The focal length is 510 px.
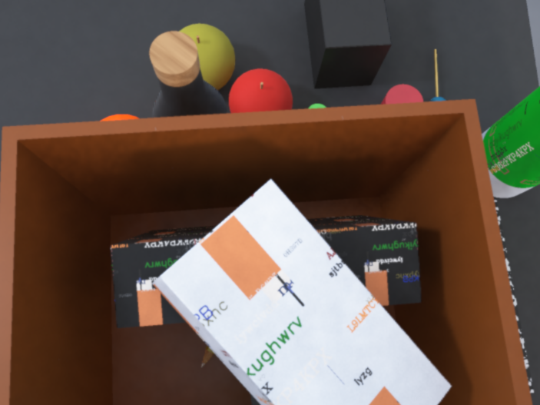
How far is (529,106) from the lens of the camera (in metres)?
0.433

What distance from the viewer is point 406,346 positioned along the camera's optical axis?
317 mm

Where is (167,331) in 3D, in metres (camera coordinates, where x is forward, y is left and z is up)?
(0.496, 0.101, -0.127)

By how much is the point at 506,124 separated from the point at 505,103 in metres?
0.123

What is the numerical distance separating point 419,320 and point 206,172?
224 millimetres

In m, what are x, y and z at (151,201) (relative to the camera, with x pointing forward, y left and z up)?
(0.481, 0.112, 0.001)

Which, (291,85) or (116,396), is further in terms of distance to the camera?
(291,85)

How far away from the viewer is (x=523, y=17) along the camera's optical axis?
1.986 feet

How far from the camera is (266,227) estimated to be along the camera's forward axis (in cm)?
30.7

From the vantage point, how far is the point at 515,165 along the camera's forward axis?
473 mm

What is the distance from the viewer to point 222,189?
0.459 metres

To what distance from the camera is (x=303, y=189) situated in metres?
0.483

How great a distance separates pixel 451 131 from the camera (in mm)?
349

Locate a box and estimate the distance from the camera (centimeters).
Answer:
(301, 327), 30.0 centimeters

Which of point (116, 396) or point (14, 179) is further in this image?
point (116, 396)

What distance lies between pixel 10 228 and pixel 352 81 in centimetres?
38.9

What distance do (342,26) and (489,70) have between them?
206 mm

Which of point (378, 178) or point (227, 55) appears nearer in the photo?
point (378, 178)
